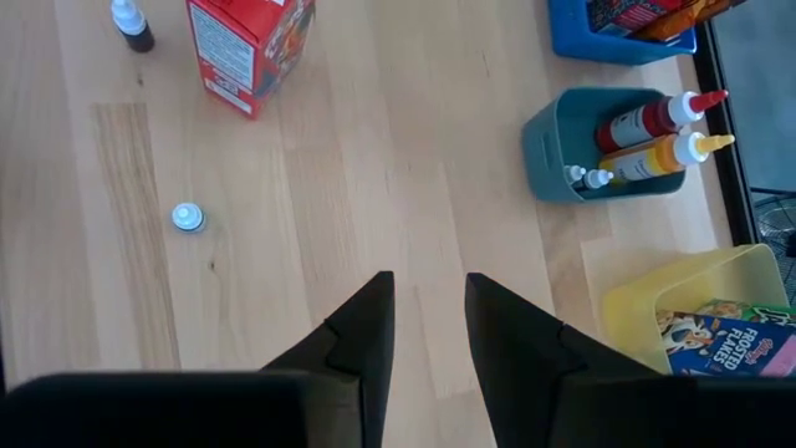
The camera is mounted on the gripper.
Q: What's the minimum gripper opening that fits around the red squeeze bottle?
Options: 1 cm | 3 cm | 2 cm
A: 3 cm
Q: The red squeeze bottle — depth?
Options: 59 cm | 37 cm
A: 37 cm
